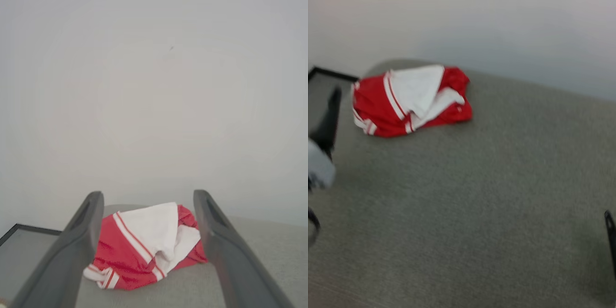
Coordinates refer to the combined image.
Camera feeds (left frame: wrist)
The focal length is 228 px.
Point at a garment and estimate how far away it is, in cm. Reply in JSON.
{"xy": [134, 248], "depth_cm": 34.4}
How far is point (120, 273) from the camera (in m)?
0.32
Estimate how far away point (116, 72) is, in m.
0.55
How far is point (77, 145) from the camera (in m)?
0.67
